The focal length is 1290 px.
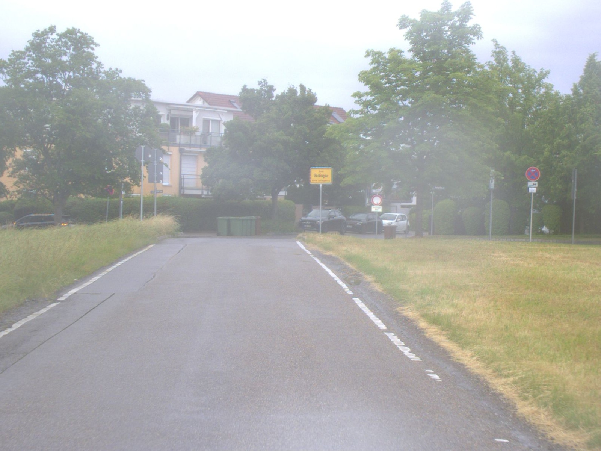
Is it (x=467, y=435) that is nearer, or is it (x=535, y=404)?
(x=467, y=435)

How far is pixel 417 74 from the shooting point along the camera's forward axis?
51593mm

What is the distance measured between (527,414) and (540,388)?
0.86 metres

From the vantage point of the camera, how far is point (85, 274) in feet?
85.0

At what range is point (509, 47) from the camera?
7242 centimetres

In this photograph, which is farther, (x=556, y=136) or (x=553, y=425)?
(x=556, y=136)

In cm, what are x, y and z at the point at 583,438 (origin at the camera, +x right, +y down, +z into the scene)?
(189, 141, 863)

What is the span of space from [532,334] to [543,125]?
55587mm

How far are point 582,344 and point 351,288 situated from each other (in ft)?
28.3

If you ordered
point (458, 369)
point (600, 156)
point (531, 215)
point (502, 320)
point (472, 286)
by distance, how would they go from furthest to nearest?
point (531, 215) → point (600, 156) → point (472, 286) → point (502, 320) → point (458, 369)

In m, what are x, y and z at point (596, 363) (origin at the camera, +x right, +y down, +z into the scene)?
(2.77, 1.29, 12.09)

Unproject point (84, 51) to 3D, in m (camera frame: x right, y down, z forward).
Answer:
(-10.20, -8.14, 60.56)

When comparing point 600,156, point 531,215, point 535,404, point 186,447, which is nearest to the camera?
point 186,447

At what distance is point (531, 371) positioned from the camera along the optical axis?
11.7m

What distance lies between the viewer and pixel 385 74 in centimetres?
5390

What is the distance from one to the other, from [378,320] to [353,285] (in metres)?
5.92

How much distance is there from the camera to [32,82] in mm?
59375

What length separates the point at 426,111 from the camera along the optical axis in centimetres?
5204

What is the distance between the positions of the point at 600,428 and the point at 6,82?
5667 cm

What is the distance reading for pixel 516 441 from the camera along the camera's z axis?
8.71 m

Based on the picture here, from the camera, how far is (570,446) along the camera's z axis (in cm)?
858

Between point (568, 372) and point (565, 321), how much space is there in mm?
4400

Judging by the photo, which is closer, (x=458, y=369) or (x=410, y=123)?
(x=458, y=369)
